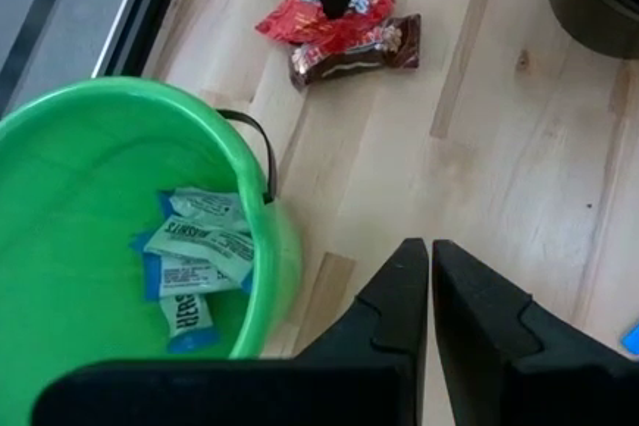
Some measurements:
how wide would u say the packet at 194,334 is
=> 2.4 cm
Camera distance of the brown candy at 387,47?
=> 32.1 cm
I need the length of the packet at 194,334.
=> 3.6 cm
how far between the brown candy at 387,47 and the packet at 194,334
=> 22.5 cm
